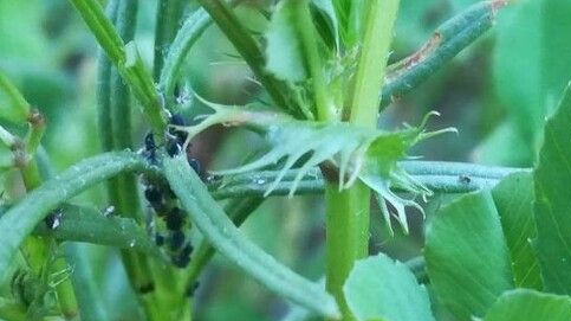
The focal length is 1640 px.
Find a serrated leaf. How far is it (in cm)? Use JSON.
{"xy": [329, 151], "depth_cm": 12.8}
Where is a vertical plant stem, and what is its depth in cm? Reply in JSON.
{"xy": [358, 230], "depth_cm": 13.9}
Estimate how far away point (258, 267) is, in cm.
12.7
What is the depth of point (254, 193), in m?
0.15
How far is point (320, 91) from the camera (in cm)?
13.3
